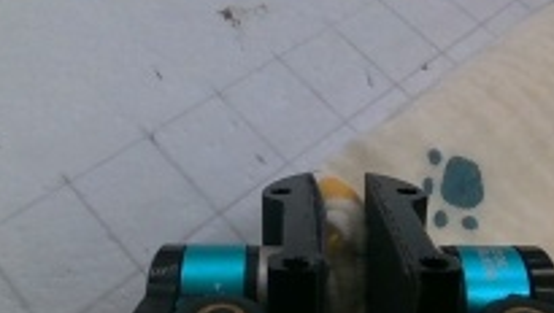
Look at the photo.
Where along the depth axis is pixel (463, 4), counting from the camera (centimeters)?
approximately 17.5 cm
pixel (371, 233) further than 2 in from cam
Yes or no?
yes
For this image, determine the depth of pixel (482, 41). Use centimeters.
approximately 16.7 cm
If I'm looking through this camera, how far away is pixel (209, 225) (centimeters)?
approximately 11.7 cm
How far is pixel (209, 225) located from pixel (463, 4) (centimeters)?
approximately 10.8 cm
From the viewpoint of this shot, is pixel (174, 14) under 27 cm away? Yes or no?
yes
